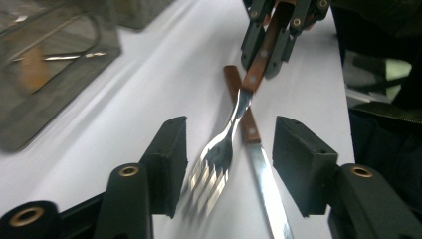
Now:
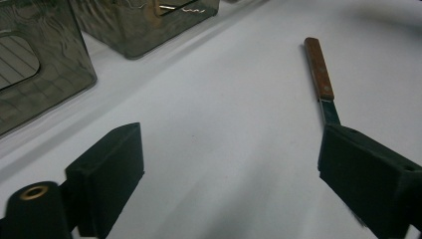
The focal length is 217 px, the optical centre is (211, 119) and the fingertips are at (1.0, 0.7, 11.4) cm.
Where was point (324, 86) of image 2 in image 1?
[249, 128]
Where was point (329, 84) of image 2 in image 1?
[254, 124]
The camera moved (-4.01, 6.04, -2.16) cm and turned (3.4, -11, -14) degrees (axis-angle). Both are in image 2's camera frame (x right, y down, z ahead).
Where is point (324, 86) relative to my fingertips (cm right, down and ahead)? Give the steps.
Match in image 1: (249, 128)
Lens distortion: small
With the camera's turn undone = (249, 128) rotated by (-3.4, 11, 14) degrees = (289, 156)
Parallax in y = 156 - 86 = 70 px
Pixels from centre = 156 - 119 = 37 px
Depth = (focal length · move down - pixels from centre · move ahead) / parallax = (217 · 6.04 - 37 · (-2.16)) / 70 = (1310.68 - (-79.92)) / 70 = 1390.6 / 70 = 19.9 cm
Right of the camera ≈ 10.5 cm
Down from the camera ≈ -3.1 cm
Offset = (right, down, depth) - fingertips = (10.5, -3.1, 19.9) - (1.0, 0.7, 11.4) = (9.5, -3.8, 8.5) cm
Between the fingers? no
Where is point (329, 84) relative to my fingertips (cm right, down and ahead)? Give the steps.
Match in image 1: (254, 124)
Lens distortion: small
With the camera's turn undone = (254, 124) rotated by (-3.4, 11, 14) degrees = (295, 154)
Parallax in y = 154 - 84 = 70 px
Pixels from centre = 154 - 119 = 35 px
Depth = (focal length · move down - pixels from centre · move ahead) / parallax = (217 · 6.04 - 35 · (-2.16)) / 70 = (1310.68 - (-75.6)) / 70 = 1386.28 / 70 = 19.8 cm
Right of the camera ≈ 10.9 cm
Down from the camera ≈ -3.3 cm
Offset = (right, down, depth) - fingertips = (10.9, -3.3, 19.8) - (1.0, 0.7, 11.4) = (9.9, -4.0, 8.4) cm
Between the fingers? no
